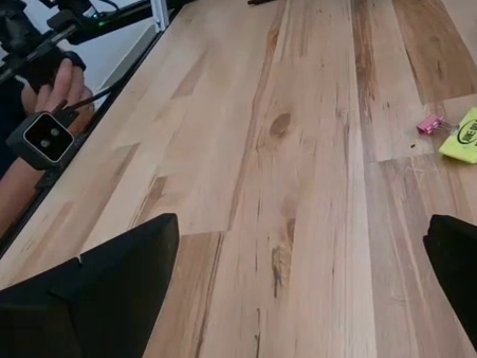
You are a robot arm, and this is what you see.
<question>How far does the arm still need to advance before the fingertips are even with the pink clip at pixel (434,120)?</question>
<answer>approximately 12.9 cm</answer>
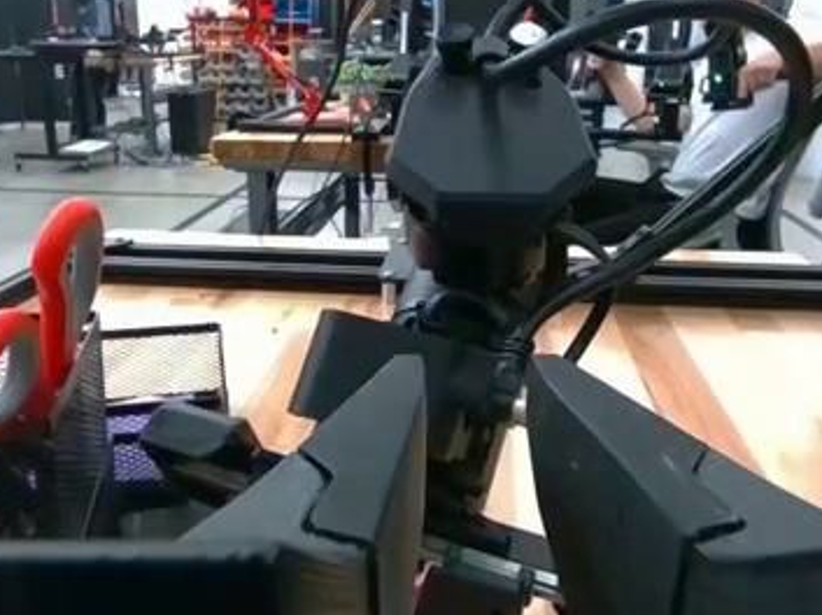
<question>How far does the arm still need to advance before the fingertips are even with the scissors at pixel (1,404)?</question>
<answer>approximately 11.2 cm</answer>
